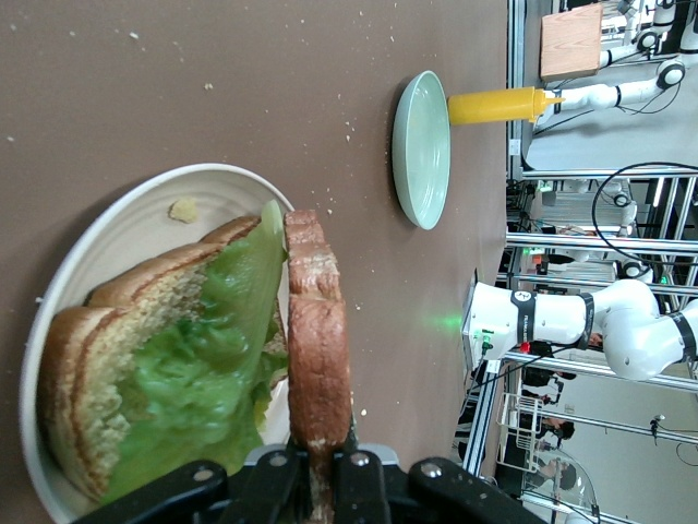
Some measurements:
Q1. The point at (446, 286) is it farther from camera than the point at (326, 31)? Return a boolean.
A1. True

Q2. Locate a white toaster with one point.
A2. Not in this picture

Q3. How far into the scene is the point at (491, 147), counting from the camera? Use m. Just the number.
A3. 1.157

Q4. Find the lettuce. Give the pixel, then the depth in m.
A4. (207, 371), 0.210 m

